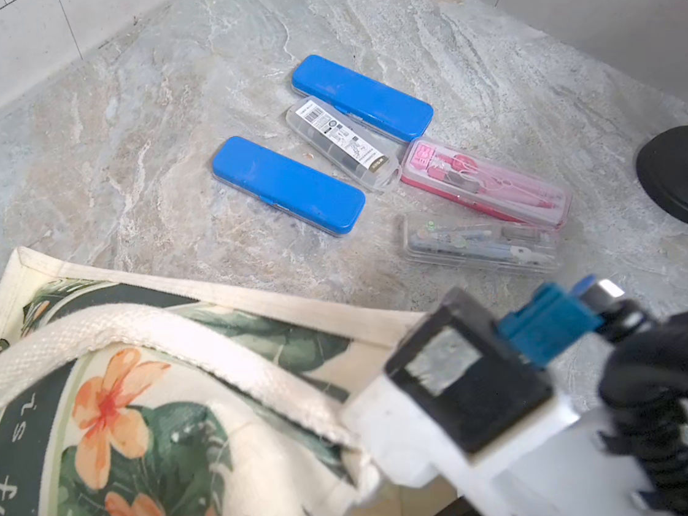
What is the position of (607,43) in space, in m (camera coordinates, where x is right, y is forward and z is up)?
(0.315, 0.666, 0.247)

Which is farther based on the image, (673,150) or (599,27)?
(599,27)

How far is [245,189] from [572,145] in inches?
13.97

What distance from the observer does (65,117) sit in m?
0.43

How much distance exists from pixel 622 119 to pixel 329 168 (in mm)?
328

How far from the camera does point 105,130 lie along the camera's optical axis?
1.415 feet

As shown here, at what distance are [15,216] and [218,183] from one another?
0.692ft

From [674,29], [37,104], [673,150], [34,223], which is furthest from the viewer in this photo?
[674,29]

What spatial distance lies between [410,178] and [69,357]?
0.38m

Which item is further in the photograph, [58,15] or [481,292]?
[58,15]

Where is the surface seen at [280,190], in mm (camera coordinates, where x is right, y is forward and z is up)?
(-68, 423, 62)

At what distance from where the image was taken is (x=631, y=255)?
1.554ft

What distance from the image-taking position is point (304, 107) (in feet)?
1.57

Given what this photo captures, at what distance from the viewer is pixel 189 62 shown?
0.50 meters

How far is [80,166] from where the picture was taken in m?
0.40

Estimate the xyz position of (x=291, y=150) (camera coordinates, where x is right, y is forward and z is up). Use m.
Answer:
(-0.061, 0.464, 0.108)

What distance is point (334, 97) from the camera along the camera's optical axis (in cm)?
49.5

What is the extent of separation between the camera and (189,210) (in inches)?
15.83

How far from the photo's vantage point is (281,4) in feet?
1.91

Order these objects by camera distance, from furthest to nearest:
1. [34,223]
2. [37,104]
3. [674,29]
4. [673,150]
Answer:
1. [674,29]
2. [673,150]
3. [37,104]
4. [34,223]

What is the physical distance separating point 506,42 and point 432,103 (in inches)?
5.55

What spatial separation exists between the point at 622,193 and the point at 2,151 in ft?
2.14
